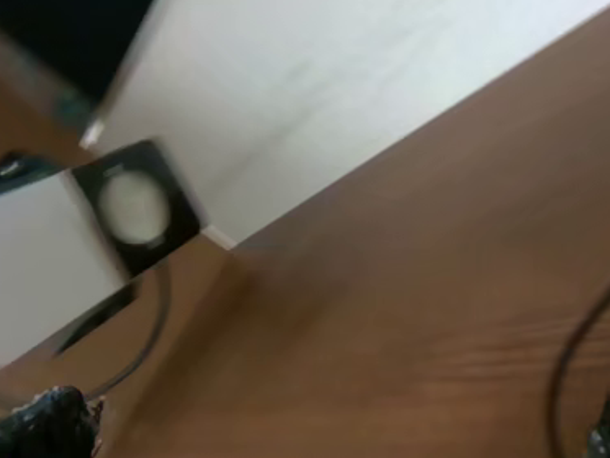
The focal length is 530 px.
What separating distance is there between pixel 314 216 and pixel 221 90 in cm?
24.7

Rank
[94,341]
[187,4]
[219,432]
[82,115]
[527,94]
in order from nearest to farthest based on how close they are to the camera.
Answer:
[527,94], [219,432], [187,4], [94,341], [82,115]

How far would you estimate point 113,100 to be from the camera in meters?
0.987

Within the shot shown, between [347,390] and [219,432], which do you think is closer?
[347,390]

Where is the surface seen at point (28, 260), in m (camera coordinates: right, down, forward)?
(-0.134, 0.015, 0.270)

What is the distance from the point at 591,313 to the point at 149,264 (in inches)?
10.23

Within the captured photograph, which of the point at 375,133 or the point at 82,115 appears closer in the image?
the point at 375,133

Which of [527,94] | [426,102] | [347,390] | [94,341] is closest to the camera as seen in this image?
[347,390]

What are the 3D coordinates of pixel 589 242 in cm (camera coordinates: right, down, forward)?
(18.5, 0.9, 33.0)

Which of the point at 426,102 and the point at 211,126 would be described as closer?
the point at 426,102

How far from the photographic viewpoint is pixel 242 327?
776 mm

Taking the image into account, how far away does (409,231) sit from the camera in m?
0.548

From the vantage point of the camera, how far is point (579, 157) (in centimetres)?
39.5

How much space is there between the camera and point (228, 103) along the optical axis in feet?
2.832

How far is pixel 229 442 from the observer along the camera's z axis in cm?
56.6

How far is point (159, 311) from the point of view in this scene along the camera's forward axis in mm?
1067

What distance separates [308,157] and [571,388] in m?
0.656

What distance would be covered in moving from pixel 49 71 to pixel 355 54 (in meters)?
0.674

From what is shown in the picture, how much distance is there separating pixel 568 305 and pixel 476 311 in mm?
77

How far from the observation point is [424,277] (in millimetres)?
469

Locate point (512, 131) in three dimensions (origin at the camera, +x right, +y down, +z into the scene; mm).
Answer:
(205, -96, 507)

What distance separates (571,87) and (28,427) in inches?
20.16

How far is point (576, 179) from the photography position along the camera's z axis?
1.251 feet
